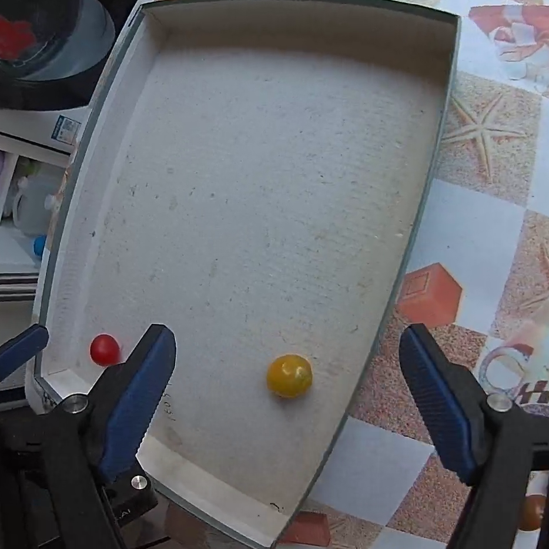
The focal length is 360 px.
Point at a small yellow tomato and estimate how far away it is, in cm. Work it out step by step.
Position in the image: (290, 372)
Edges: (266, 375), (312, 375)
Size in pixels = 312 - 266 = 46 px
True size ≈ 2.3 cm
Depth = focal length · true size / size in pixels = 360 · 2.3 / 46 = 18.0 cm
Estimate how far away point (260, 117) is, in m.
0.197
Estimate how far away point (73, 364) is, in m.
0.240
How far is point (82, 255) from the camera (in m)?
0.235
